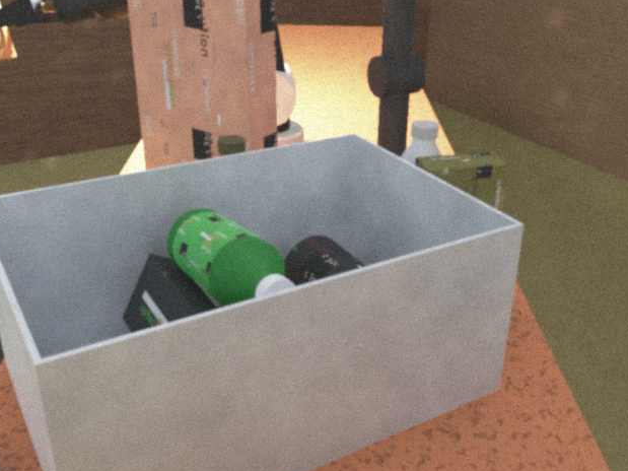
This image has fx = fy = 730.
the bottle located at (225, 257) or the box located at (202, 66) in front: the bottle
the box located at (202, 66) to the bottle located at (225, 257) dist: 38.1 centimeters
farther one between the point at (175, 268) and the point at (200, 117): the point at (200, 117)
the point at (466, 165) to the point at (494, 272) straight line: 16.1 centimeters
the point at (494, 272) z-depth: 59.8 centimeters
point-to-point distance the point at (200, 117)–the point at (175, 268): 29.7 centimeters
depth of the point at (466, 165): 72.3 centimeters
